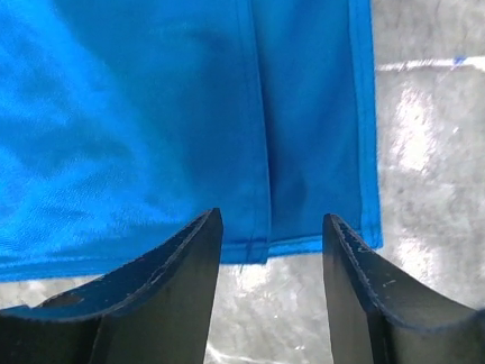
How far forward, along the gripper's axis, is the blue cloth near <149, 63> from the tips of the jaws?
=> 6.3 centimeters
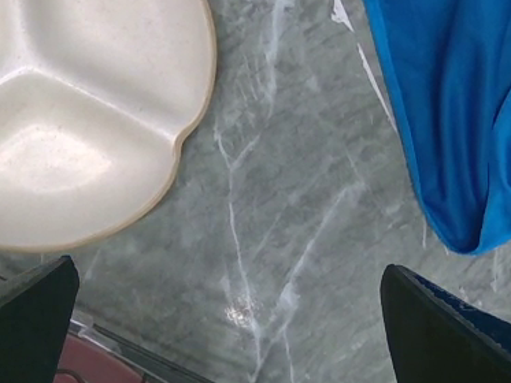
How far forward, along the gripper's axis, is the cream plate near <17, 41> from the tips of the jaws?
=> 17.6 centimeters
